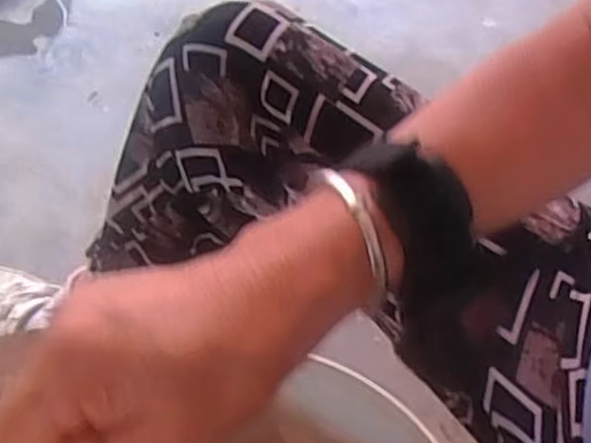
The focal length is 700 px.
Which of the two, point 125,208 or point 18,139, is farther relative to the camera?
point 18,139

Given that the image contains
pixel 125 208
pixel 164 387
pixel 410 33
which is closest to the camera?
pixel 164 387

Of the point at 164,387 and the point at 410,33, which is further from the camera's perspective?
the point at 410,33

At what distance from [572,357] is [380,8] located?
2.585ft

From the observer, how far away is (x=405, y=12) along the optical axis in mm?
1026

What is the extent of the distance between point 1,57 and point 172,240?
0.71 m

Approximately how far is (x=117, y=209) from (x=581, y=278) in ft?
1.14

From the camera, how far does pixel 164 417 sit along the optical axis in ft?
0.81

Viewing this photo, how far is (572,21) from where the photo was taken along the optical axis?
0.994 ft

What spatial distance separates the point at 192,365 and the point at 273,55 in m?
0.25

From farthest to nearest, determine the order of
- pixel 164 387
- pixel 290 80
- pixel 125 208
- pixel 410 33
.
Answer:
pixel 410 33
pixel 125 208
pixel 290 80
pixel 164 387

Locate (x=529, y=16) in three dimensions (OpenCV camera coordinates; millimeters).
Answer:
(360, -314, 1002)

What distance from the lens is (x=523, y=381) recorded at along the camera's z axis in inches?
15.47

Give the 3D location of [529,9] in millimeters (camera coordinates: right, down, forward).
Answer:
(361, -326, 1005)

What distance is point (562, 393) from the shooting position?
37.2 cm

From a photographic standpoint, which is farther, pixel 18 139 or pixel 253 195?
pixel 18 139

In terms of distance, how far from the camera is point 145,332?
249mm

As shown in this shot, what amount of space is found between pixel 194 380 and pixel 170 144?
27.1 cm

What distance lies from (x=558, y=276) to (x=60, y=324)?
0.27 m

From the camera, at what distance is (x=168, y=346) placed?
9.77 inches

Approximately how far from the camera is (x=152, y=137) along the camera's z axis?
1.670ft

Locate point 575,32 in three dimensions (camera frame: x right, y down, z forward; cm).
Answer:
(13.0, -8.7, 30.0)

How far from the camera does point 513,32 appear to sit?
1.00 meters
